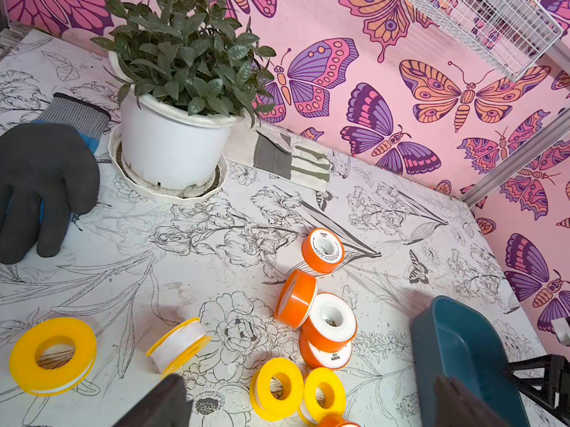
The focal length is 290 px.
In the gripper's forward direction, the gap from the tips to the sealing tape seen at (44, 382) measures 10.0cm.
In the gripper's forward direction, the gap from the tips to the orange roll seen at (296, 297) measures 22.8cm.
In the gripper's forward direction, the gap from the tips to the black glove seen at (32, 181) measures 24.5cm.
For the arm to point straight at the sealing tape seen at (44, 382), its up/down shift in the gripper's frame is 13.1cm down.
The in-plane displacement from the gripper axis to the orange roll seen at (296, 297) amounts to 2.1cm to the left and 15.3cm down.
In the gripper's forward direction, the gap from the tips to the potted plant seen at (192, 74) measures 27.6cm.
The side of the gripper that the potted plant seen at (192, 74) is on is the left.
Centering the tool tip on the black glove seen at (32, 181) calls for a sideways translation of 30.8cm to the left.
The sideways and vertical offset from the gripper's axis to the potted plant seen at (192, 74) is 12.5cm to the left and 8.2cm up.
